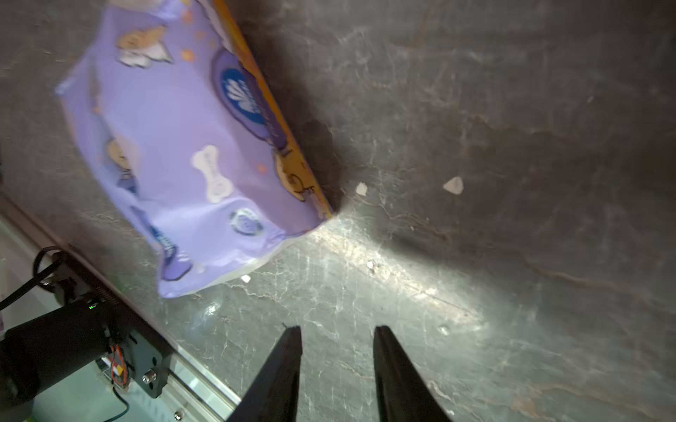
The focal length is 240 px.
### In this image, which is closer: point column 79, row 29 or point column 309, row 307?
Point column 309, row 307

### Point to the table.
column 511, row 183

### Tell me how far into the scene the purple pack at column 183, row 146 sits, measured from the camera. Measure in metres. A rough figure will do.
0.10 metres

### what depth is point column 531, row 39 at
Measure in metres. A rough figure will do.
0.10 metres

